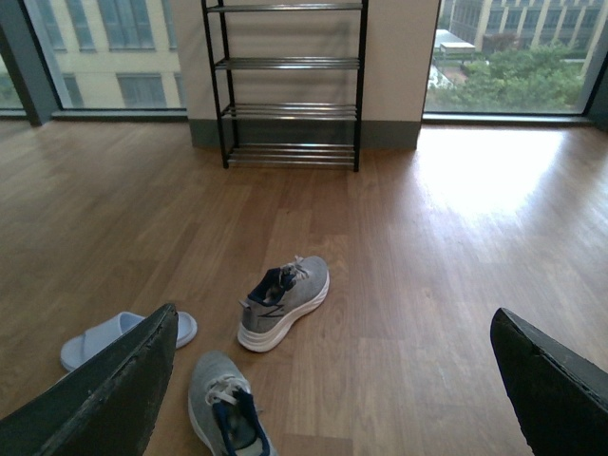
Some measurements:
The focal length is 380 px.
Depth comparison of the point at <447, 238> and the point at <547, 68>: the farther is the point at <547, 68>.
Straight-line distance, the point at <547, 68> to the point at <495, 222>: 1.10m.
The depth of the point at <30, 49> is 1.71m.
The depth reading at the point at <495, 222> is 1.06m.
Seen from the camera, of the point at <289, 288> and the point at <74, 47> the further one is the point at <74, 47>.
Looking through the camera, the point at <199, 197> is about 1.21m away.
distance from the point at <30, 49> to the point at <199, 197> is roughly 1.26m
